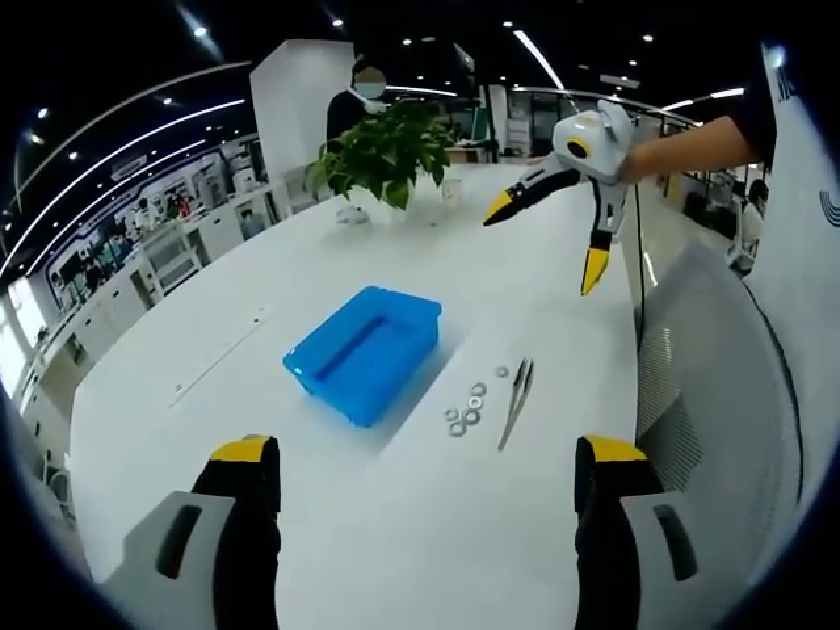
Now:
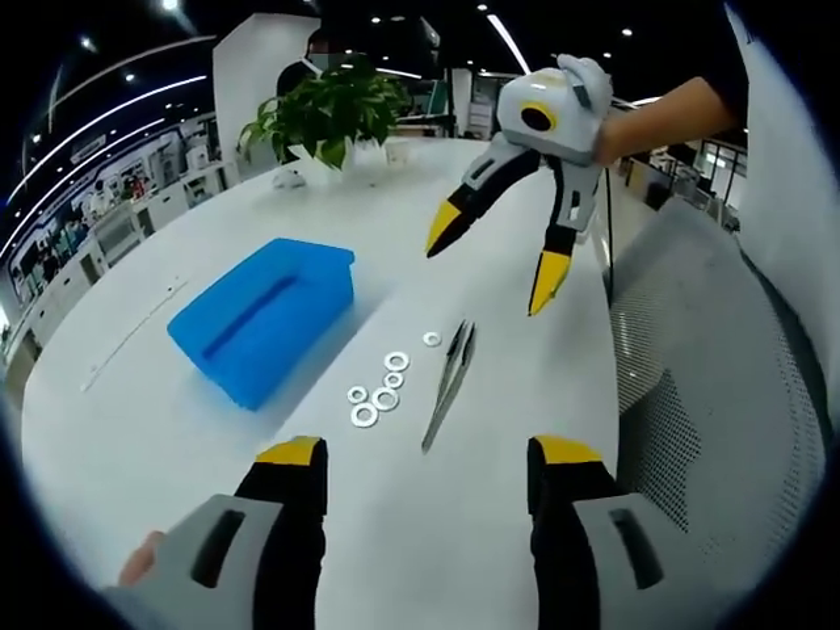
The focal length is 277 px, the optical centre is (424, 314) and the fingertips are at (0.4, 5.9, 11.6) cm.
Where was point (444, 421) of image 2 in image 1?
[512, 431]
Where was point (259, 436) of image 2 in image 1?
[372, 447]
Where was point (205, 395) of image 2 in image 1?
[319, 414]
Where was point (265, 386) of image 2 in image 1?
[376, 408]
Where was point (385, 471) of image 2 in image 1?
[471, 467]
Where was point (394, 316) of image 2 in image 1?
[472, 353]
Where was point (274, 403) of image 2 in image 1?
[384, 421]
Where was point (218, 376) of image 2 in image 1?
[333, 399]
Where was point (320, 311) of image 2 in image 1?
[415, 350]
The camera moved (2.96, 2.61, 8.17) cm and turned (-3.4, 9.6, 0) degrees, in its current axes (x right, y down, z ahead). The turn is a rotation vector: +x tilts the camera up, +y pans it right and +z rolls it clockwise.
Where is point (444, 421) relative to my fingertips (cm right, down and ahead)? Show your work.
Same point in image 1: (512, 431)
Lens distortion: too large to triangulate
Depth by eye ≈ 17.9 cm
Right of the camera ≈ 1.4 cm
Down from the camera ≈ 7.3 cm
From the fingertips = (right, down, depth) - fingertips = (1.4, 7.3, 17.9) - (0.4, 5.9, 11.6) = (1.0, 1.4, 6.3) cm
If I closed now, would that point be between the fingertips? no
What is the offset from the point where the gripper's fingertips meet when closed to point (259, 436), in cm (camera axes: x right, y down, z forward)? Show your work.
Same point in image 1: (372, 447)
Lens distortion: too large to triangulate
Depth by eye ≈ 16.1 cm
Right of the camera ≈ -12.0 cm
Down from the camera ≈ 8.9 cm
From the fingertips = (right, down, depth) - fingertips = (-12.0, 8.9, 16.1) - (0.4, 5.9, 11.6) = (-12.4, 3.0, 4.5) cm
If I closed now, would that point be between the fingertips? no
